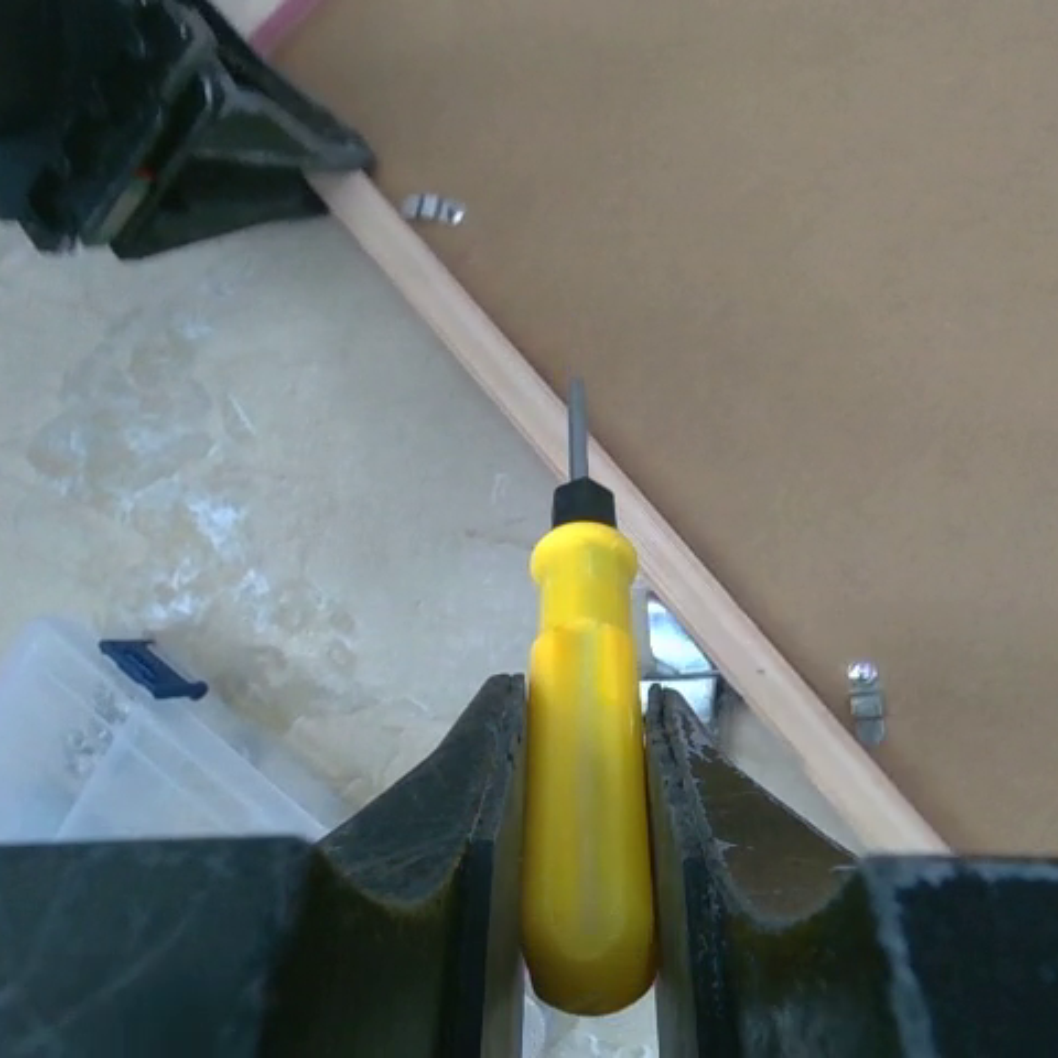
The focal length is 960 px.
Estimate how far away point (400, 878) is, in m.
0.07
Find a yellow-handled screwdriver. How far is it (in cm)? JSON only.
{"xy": [585, 781], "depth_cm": 12.0}
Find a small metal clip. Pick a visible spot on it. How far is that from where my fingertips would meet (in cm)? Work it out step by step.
Where the fingertips would meet: pixel (594, 712), depth ~ 14.8 cm
Small metal clip: pixel (865, 677), depth ~ 26.8 cm
Forward = object depth - fingertip depth = 26.8 - 14.8 = 12.0 cm
Right of the fingertips ~ 7.4 cm
Down from the fingertips ~ 1.2 cm
Distance = sqrt(forward**2 + right**2 + down**2) = sqrt(12.0**2 + 7.4**2 + 1.2**2) = 14.1 cm
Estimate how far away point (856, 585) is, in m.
0.27
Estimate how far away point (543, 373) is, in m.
0.30
